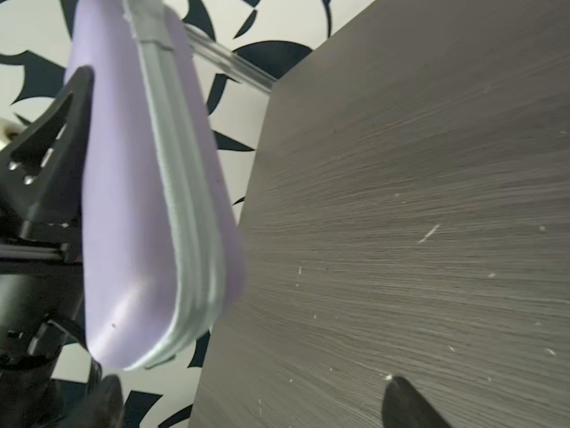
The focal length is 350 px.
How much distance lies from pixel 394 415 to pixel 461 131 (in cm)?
28.3

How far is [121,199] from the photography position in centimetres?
12.6

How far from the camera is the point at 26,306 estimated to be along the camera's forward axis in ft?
0.581

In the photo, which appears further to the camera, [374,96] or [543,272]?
[374,96]

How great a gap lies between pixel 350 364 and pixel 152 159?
285mm

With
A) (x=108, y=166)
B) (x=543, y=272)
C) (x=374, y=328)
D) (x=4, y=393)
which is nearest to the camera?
(x=108, y=166)

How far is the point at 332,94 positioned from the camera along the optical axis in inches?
21.14

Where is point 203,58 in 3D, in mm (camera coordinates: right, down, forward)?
(-176, -312, 722)

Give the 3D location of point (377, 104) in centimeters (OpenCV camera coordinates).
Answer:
(11.3, -12.7, 43.3)

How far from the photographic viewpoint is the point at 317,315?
40.6 centimetres

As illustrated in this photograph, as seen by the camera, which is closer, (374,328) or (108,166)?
(108,166)

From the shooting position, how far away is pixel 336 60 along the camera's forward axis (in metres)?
0.563

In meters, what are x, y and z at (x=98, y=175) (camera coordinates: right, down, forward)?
(-0.078, -0.015, 0.141)

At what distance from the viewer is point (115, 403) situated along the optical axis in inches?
3.63

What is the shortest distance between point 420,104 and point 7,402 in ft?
1.312

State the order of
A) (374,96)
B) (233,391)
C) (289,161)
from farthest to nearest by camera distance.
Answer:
(289,161)
(233,391)
(374,96)

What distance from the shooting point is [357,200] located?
1.335ft

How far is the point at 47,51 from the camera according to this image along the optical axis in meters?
0.586

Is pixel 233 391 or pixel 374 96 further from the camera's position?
pixel 233 391

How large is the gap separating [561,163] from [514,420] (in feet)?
0.505

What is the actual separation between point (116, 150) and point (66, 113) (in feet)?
0.180

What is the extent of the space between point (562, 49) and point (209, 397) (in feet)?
2.000

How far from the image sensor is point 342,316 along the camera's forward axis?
0.374m
